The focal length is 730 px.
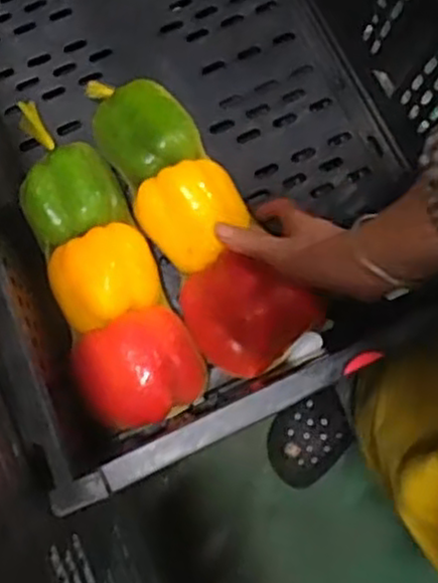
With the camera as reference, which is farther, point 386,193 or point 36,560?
point 386,193

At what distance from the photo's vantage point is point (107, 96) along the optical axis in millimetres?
655

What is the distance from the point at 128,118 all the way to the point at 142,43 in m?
0.130

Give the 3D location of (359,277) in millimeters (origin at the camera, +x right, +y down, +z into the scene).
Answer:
(97, -12, 529)

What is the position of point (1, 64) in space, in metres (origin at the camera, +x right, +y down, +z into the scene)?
(-0.216, -0.225, 0.689)

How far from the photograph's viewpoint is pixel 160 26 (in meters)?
0.707

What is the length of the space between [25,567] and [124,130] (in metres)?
0.369

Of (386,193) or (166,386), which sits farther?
(386,193)

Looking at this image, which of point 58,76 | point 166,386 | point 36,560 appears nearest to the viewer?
point 36,560

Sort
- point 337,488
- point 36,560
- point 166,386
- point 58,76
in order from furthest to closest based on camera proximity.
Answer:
1. point 337,488
2. point 58,76
3. point 166,386
4. point 36,560

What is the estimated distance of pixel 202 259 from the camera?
1.980 ft

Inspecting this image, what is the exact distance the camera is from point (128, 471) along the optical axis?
43.8 centimetres

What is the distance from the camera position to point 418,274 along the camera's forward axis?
0.501 meters

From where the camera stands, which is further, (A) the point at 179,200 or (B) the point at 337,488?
(B) the point at 337,488

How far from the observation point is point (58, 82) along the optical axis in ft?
2.259

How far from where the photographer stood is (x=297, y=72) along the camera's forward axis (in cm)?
70.5

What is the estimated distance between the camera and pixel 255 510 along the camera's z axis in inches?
48.76

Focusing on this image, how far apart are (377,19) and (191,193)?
0.726 ft

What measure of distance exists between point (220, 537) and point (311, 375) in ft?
2.775

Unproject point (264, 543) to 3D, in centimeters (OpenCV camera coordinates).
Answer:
(6.6, 38.5, 123.5)

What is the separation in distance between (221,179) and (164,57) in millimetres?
172

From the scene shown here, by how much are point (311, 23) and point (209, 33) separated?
4.00 inches

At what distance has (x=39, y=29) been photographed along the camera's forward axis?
2.276 ft
